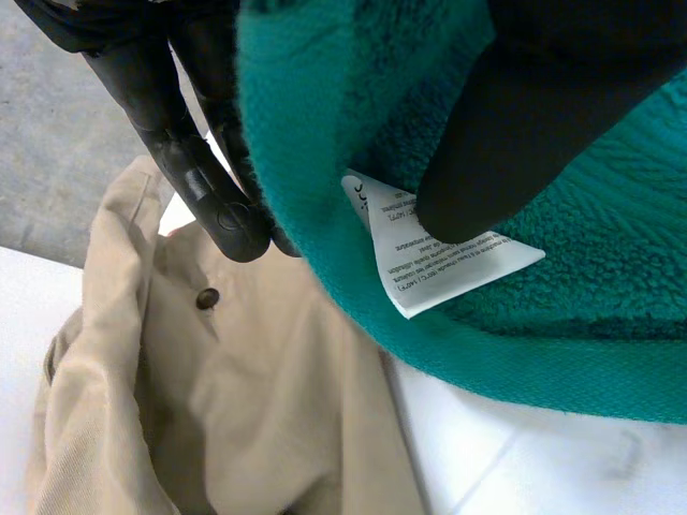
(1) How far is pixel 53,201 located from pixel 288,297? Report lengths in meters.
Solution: 0.470 m
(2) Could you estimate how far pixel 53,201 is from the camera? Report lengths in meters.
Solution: 0.529 m
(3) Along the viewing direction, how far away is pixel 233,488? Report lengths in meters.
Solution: 0.166 m
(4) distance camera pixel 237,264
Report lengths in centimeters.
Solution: 27.8 cm
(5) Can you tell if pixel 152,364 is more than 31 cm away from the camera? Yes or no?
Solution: no
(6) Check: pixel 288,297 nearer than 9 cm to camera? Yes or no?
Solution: no
